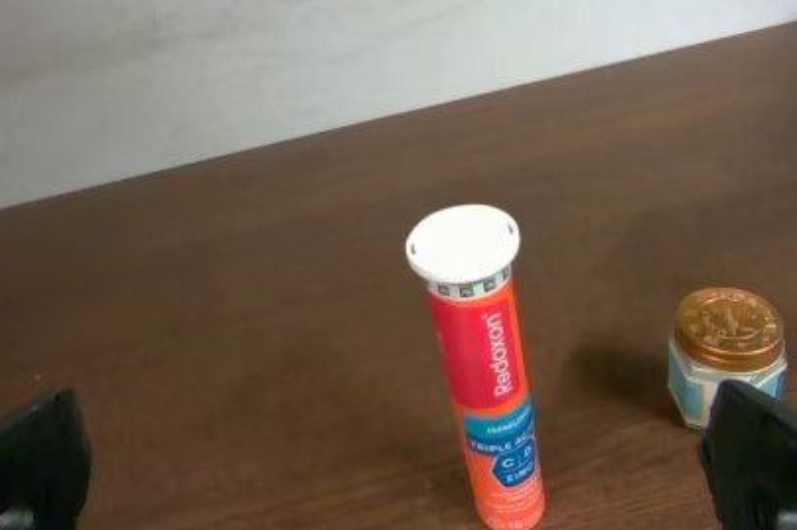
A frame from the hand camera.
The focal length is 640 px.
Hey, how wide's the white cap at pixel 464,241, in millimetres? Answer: 32 millimetres.
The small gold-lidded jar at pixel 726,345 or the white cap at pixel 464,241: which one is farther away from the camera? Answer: The small gold-lidded jar.
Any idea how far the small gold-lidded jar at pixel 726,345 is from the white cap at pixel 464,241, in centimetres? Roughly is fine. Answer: 13 centimetres.
